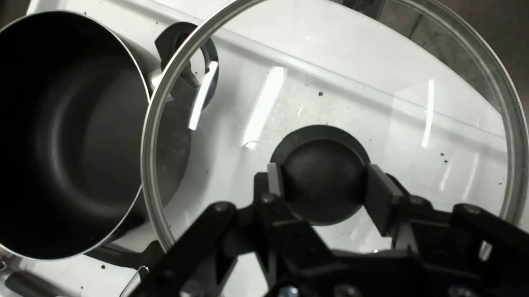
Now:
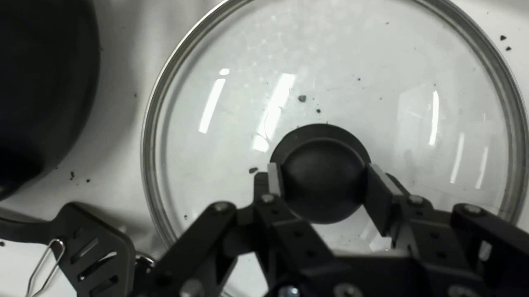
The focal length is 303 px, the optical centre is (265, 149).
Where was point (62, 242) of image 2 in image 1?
[147, 268]
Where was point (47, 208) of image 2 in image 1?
[139, 244]
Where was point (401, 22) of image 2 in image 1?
[379, 141]
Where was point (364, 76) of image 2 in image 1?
hidden
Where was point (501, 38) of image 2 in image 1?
[441, 155]
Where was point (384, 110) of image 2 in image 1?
hidden
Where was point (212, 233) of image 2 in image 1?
on the gripper
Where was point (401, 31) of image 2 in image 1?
[379, 146]
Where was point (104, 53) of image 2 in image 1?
[191, 145]
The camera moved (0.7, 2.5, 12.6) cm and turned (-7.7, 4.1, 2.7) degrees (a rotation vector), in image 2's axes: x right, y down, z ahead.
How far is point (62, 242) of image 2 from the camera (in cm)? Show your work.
Same point in image 1: (147, 268)
Lens distortion: small
Corrected for the turn = (147, 268) rotated by (7.7, -4.1, -2.7) degrees = (132, 232)
Disparity in x = 132 - 62 = 70 px
Pixels from centre = 132 - 265 = -133 px
Depth = (focal length * move right - pixels from centre * move ahead) / disparity = (303 * 0.7 - (-133) * 12.6) / 70 = (212.1 - (-1675.8)) / 70 = 1887.9 / 70 = 27.0 cm
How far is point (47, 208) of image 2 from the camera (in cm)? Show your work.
Same point in image 1: (139, 244)
Lens distortion: small
Corrected for the turn = (139, 244) rotated by (7.7, -4.1, -2.7) degrees = (121, 209)
Disparity in x = 121 - 47 = 74 px
Pixels from centre = 121 - 265 = -144 px
Depth = (focal length * move right - pixels from centre * move ahead) / disparity = (303 * 0.7 - (-144) * 12.6) / 74 = (212.1 - (-1814.4)) / 74 = 2026.5 / 74 = 27.4 cm
